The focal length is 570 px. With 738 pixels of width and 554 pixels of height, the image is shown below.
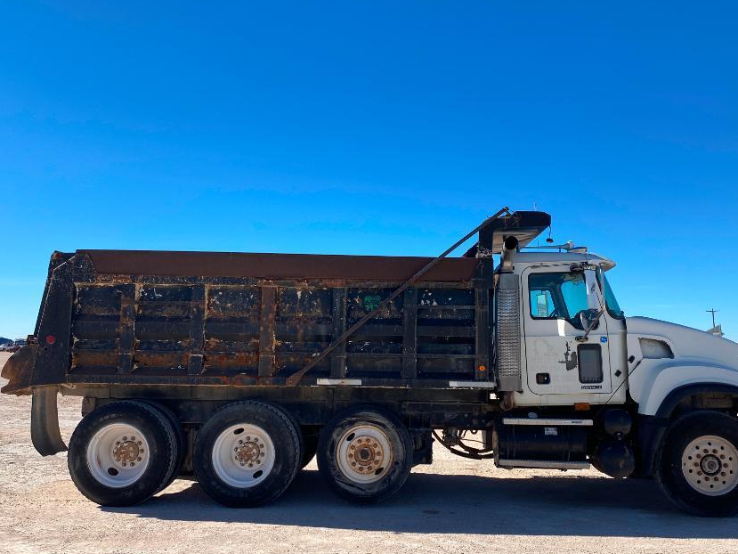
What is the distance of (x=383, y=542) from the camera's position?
546 centimetres

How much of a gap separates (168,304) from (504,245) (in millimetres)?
4326

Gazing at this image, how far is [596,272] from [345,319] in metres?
3.24

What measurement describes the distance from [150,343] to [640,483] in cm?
725

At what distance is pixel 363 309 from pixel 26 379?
4.27m

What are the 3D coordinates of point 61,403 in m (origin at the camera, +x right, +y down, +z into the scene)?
(-9.71, 4.01, 18.66)

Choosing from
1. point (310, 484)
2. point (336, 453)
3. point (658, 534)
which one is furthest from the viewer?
point (310, 484)

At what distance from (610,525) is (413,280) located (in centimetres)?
352

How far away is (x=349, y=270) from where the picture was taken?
713cm

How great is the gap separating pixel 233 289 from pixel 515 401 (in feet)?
12.4

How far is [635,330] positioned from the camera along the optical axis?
22.9 feet

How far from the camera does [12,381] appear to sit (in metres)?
7.36

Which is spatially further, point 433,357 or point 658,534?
point 433,357

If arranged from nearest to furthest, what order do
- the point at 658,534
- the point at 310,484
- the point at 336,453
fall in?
the point at 658,534 → the point at 336,453 → the point at 310,484

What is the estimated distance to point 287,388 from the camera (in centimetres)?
720

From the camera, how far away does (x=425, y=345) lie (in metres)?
7.01

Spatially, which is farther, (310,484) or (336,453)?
(310,484)

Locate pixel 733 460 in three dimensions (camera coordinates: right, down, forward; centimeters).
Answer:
(429, 216, 647)

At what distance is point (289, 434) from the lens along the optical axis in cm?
693

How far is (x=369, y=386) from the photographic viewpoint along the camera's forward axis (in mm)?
6940

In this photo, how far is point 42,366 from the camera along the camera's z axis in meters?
7.29

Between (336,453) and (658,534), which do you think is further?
(336,453)

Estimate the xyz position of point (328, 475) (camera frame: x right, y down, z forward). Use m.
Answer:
(-0.47, 2.38, 6.88)
